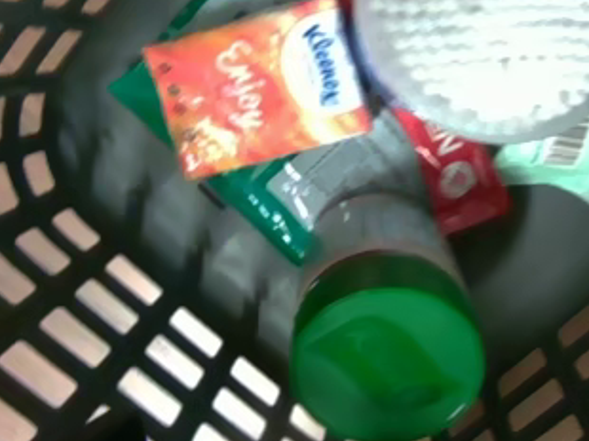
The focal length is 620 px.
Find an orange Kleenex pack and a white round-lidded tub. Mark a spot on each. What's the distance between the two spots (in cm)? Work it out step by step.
Orange Kleenex pack: pixel (257, 78), depth ≈ 22.4 cm
White round-lidded tub: pixel (504, 2), depth ≈ 16.6 cm
Offset in the image plane ≈ 7.9 cm
Depth offset = 22.4 − 16.6 = 5.8 cm
Distance = √(offset in the image plane² + depth offset²) = √(7.9² + 5.8²) = 9.8 cm
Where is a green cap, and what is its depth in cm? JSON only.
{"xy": [384, 358], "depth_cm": 20.7}
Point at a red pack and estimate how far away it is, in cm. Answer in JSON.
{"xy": [456, 173], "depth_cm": 25.2}
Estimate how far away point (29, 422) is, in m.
0.194
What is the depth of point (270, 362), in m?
0.299
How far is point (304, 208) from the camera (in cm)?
27.3
